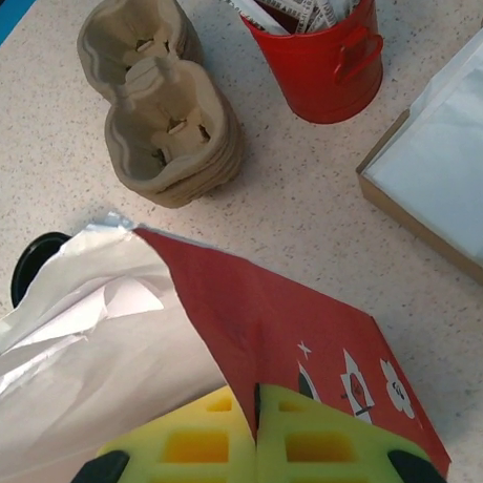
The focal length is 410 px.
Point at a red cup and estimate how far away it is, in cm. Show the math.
Pixel: (327, 70)
Opposite edges: (274, 74), (381, 53)
Size in the image = sqrt((381 - 274)^2 + (74 - 53)^2) = 109 px
True size: about 8.2 cm
Distance from the camera = focal length * true size / size in the image = 410 * 8.2 / 109 = 30.8 cm
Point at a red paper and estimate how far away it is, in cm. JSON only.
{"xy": [271, 330], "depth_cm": 10.4}
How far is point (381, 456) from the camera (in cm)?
6.1
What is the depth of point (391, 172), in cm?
29.4
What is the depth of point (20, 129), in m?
0.529
